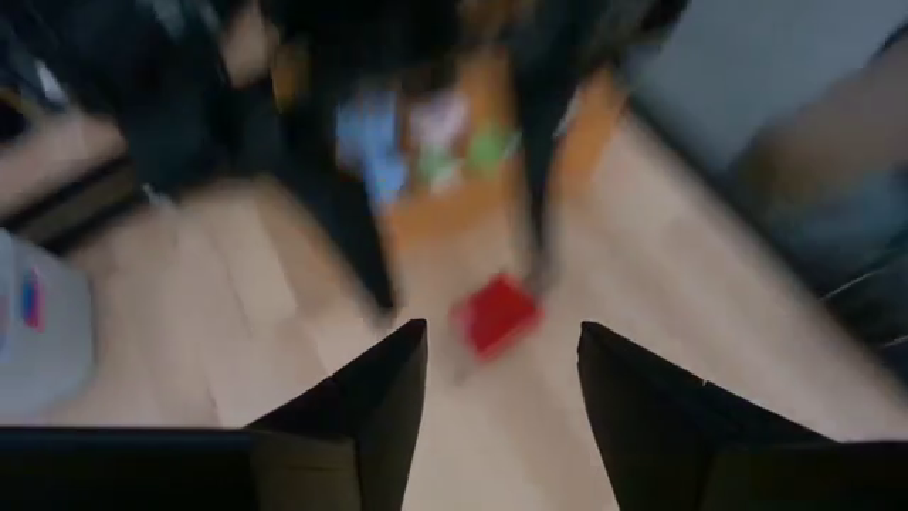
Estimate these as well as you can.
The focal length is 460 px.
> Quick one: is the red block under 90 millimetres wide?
Yes
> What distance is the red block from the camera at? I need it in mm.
330 millimetres
